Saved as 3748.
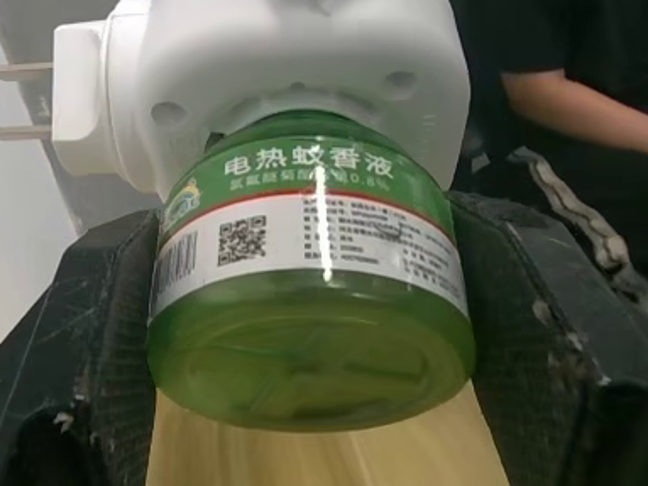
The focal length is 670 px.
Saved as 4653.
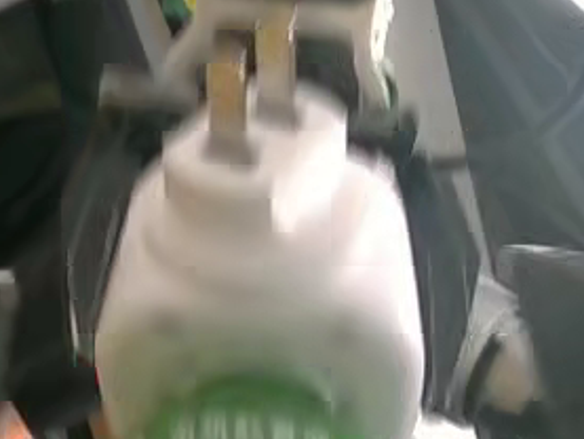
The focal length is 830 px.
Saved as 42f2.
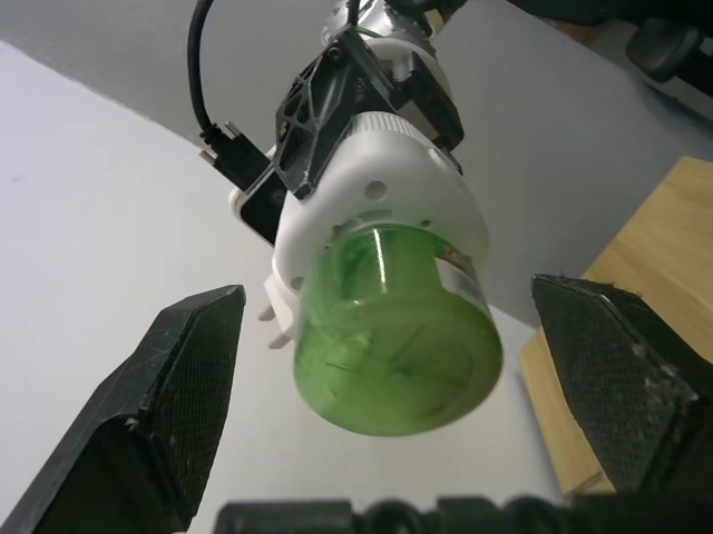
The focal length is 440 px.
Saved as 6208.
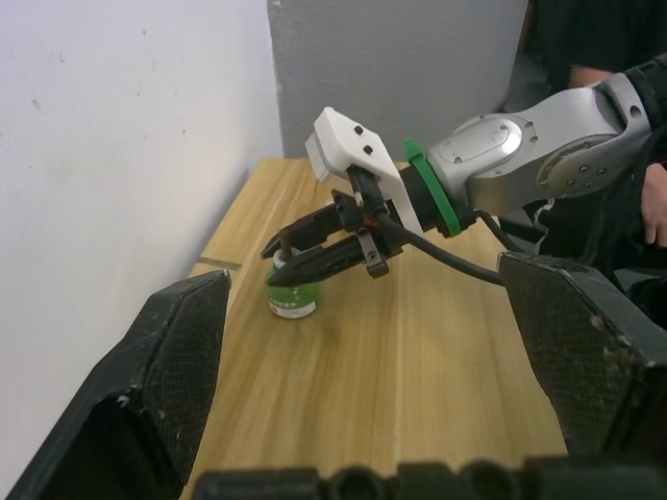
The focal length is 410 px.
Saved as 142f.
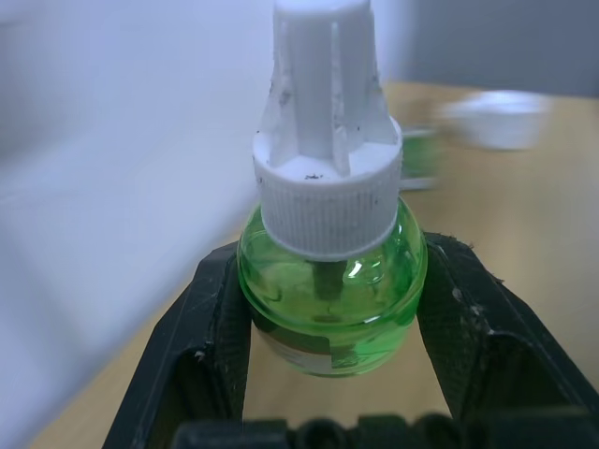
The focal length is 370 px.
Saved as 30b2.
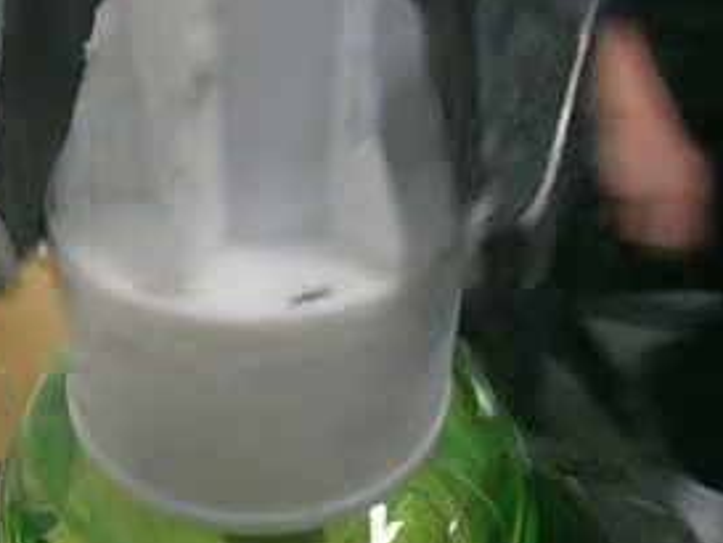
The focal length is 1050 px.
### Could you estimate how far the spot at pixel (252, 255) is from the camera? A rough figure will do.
60 mm

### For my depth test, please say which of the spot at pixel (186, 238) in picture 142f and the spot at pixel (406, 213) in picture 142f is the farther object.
The spot at pixel (186, 238) in picture 142f

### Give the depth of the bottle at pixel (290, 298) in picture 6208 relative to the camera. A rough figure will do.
321 mm

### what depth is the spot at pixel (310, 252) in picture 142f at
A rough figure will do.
65 mm

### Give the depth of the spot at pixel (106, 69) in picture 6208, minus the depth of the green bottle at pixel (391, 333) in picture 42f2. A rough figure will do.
183 mm

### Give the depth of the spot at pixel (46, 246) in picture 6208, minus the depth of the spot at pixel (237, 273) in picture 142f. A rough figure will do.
157 mm

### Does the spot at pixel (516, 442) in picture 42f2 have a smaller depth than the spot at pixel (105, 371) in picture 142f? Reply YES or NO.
NO

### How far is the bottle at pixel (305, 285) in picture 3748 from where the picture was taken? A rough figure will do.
73 mm

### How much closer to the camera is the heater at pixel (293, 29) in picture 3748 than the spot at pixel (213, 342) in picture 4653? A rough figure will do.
22 mm

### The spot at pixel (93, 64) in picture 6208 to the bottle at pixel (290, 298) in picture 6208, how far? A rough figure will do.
208 mm

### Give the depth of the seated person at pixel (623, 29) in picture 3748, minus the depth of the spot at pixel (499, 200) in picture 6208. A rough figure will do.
650 mm

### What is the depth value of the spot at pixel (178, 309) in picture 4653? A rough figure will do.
111 mm

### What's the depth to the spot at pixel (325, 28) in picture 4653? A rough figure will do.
207 mm

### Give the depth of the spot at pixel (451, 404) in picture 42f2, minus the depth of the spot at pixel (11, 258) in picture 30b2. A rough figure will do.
40 mm

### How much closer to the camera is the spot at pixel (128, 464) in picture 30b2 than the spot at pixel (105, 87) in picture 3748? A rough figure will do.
42 mm

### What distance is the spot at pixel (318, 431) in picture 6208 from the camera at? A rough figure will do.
252 mm

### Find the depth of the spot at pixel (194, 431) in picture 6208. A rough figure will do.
76 mm

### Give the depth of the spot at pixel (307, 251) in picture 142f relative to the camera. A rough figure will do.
65 mm

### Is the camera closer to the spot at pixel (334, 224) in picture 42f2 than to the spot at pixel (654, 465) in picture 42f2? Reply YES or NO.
NO

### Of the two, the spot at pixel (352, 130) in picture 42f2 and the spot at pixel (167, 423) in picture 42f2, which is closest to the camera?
The spot at pixel (167, 423) in picture 42f2

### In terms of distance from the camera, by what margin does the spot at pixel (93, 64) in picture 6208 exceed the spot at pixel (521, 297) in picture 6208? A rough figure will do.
166 mm

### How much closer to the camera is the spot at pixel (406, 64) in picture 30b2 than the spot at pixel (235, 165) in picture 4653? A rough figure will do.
52 mm

